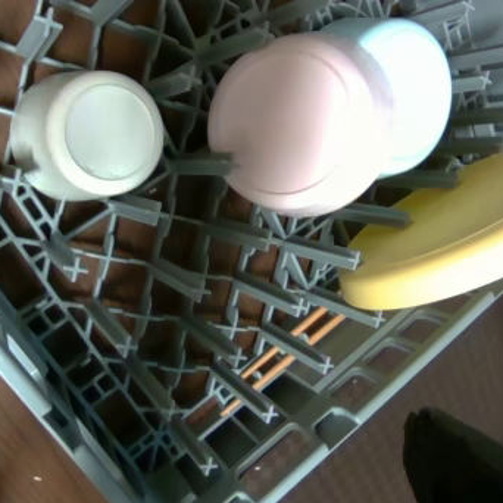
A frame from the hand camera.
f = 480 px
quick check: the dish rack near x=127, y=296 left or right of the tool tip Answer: left
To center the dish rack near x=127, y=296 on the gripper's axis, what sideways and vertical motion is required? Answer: left by 4.2 centimeters, then down by 10.7 centimeters
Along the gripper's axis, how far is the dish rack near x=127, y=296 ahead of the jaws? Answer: approximately 24.3 centimeters
